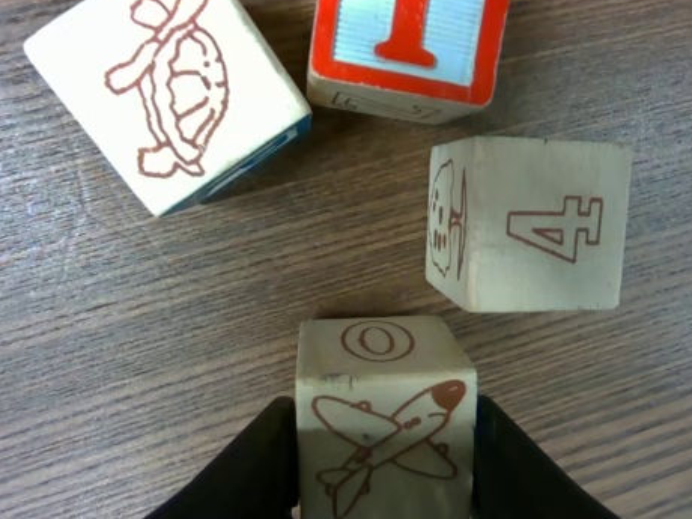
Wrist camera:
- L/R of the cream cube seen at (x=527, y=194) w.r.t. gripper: right
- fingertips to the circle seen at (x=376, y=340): 0.6 in
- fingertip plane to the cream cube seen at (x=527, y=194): 0.3 in
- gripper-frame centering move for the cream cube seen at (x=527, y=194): right by 1.0 in / up by 1.7 in
